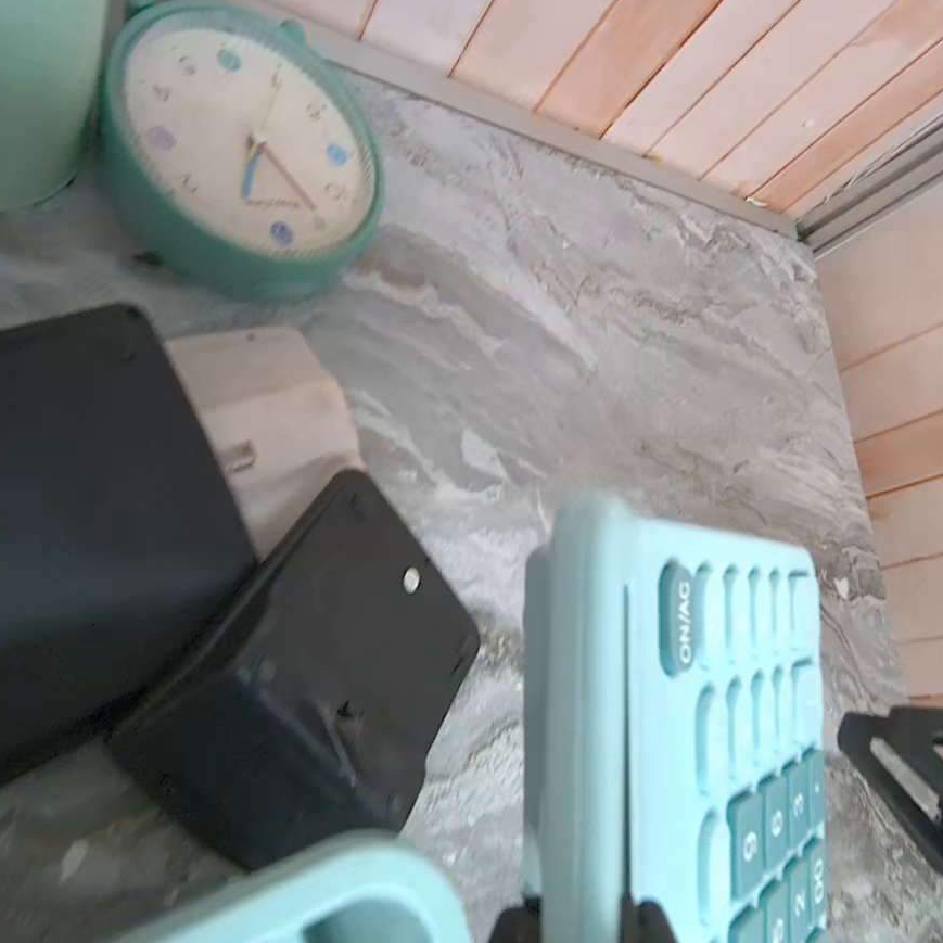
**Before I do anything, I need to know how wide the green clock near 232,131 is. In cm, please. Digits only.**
12.1

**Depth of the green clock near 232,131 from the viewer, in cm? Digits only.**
32.8

